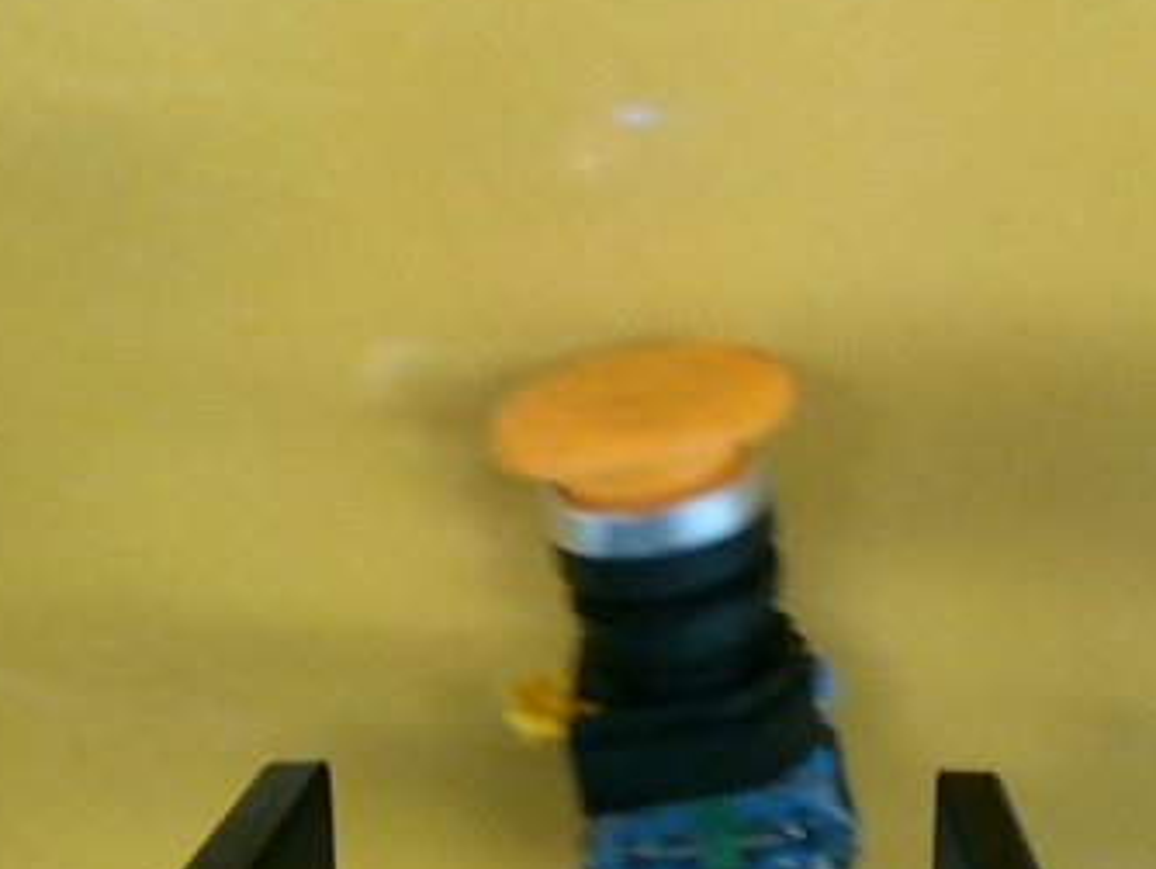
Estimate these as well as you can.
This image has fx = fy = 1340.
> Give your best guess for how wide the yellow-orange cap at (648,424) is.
Roughly 3.7 cm.
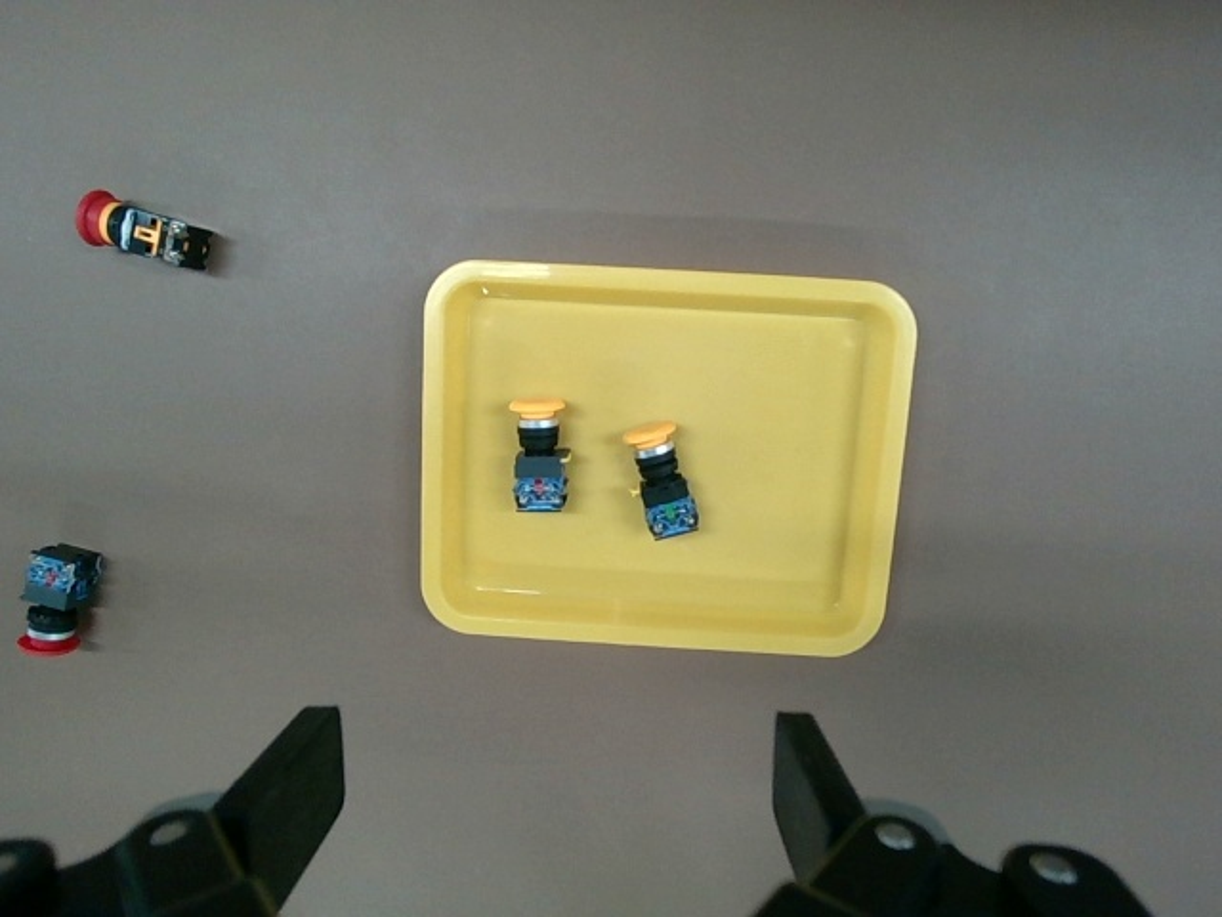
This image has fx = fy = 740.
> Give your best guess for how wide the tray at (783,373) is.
Roughly 33.1 cm.
